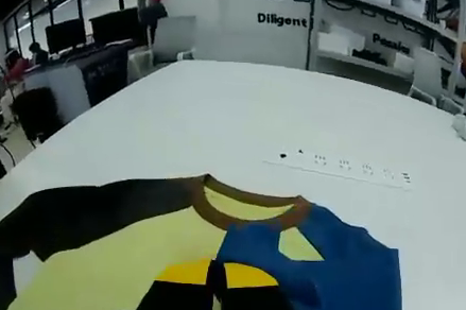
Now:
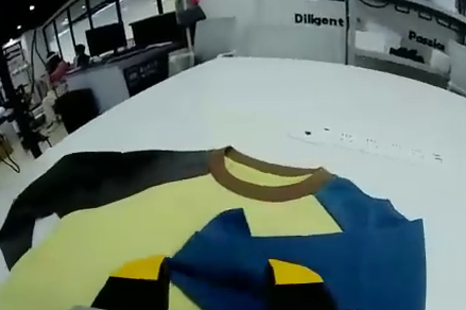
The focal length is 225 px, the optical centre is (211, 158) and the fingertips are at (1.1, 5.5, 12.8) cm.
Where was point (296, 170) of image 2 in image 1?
[275, 199]
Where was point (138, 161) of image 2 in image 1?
[115, 195]
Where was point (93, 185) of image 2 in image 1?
[72, 223]
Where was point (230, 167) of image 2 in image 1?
[212, 198]
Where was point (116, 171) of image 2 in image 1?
[93, 207]
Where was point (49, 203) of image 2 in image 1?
[26, 242]
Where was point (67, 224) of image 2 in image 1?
[50, 268]
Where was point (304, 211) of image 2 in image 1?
[287, 243]
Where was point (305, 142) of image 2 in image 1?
[280, 166]
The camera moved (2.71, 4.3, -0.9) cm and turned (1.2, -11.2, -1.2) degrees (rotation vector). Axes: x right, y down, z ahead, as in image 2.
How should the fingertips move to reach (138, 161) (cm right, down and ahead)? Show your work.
In image 1: (115, 195)
Lens distortion: small
Corrected for the turn = (115, 195) rotated by (-1.2, 11.2, 1.2) degrees = (163, 196)
Disparity in y = 196 - 161 = 35 px
Pixels from centre = 196 - 158 = 38 px
Depth = (focal length * move down - pixels from centre * move ahead) / disparity = (225 * 4.3 - 38 * (-0.9)) / 35 = (967.5 - (-34.2)) / 35 = 1001.7 / 35 = 28.6 cm
Right of the camera ≈ -9.7 cm
Down from the camera ≈ 0.4 cm
From the fingertips = (right, down, depth) - fingertips = (-9.7, 0.4, 28.6) - (1.1, 5.5, 12.8) = (-10.8, -5.1, 15.8) cm
Between the fingers? no
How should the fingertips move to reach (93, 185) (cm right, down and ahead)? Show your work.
In image 1: (72, 223)
Lens distortion: too large to triangulate
Estimated depth ≈ 25.7 cm
Right of the camera ≈ -15.0 cm
Down from the camera ≈ 3.4 cm
From the fingertips = (right, down, depth) - fingertips = (-15.0, 3.4, 25.7) - (1.1, 5.5, 12.8) = (-16.1, -2.1, 12.9) cm
Between the fingers? no
